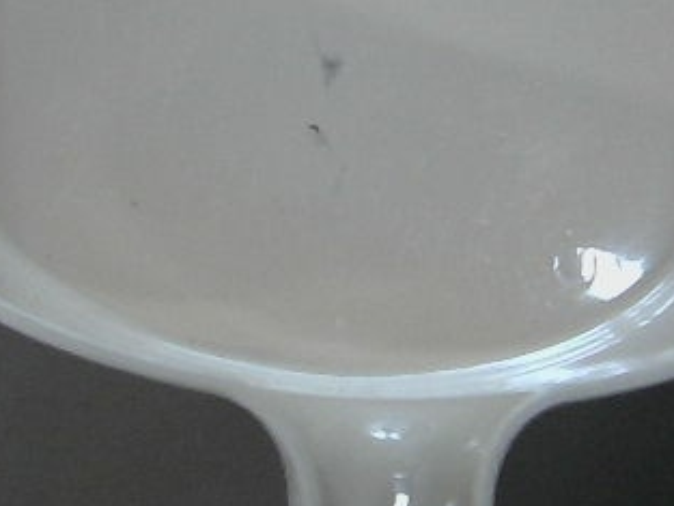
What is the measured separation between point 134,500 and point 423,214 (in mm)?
267

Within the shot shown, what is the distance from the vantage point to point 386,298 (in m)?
0.213

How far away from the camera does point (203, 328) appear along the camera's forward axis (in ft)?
0.682

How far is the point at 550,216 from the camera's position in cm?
22.4

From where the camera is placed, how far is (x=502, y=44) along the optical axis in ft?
0.763

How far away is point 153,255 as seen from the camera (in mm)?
213

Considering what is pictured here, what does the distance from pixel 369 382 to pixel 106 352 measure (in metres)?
0.046

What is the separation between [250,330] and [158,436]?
0.811ft

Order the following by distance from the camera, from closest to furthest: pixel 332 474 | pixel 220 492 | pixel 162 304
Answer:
pixel 332 474 → pixel 162 304 → pixel 220 492

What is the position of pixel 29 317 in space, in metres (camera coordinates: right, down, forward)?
(-0.054, 0.011, 0.175)

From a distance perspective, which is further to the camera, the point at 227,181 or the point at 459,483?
the point at 227,181

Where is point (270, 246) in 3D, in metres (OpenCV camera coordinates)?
(-0.014, -0.001, 0.215)

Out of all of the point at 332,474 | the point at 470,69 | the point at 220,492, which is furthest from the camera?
the point at 220,492

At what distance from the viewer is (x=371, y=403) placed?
0.523 ft

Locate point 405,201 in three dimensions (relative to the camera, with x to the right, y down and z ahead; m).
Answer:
(0.015, -0.011, 0.221)

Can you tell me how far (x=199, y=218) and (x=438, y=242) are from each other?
5.2cm

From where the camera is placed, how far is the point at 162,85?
224mm

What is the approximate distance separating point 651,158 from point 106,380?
11.11 inches

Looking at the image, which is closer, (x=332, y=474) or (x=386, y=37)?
(x=332, y=474)

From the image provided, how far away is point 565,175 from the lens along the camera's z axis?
0.744 feet

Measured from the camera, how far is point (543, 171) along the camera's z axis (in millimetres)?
227

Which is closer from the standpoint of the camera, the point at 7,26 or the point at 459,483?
the point at 459,483

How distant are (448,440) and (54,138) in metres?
0.114
